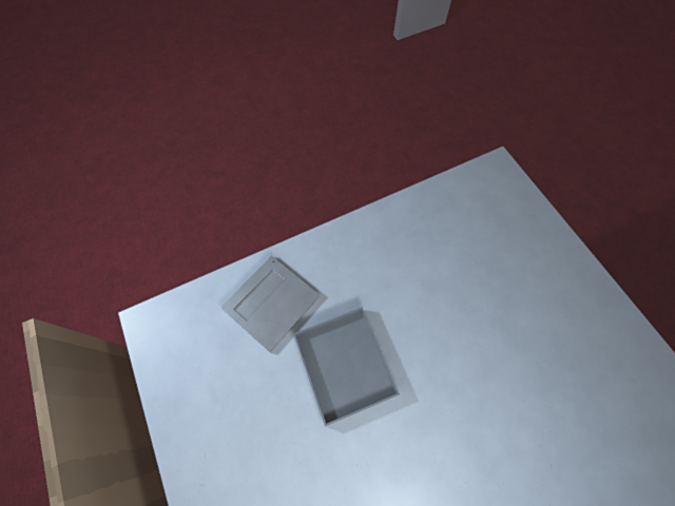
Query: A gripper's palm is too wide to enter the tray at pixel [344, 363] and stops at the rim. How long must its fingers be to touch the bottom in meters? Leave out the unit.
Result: 0.022
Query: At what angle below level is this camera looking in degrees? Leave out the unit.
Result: 67
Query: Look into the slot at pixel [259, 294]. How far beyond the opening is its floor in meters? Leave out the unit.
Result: 0.004
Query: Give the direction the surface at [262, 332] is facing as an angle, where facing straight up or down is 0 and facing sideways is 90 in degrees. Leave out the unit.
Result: 0
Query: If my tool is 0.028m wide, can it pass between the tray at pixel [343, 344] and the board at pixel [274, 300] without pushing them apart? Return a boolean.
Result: False
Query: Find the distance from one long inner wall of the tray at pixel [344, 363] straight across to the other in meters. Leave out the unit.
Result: 0.151
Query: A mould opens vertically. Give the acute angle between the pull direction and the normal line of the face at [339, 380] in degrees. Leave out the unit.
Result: 0
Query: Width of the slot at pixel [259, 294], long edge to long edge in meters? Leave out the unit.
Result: 0.043
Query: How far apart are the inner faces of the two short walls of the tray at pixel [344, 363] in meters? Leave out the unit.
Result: 0.184
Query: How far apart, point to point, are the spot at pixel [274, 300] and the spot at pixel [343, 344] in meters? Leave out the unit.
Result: 0.178
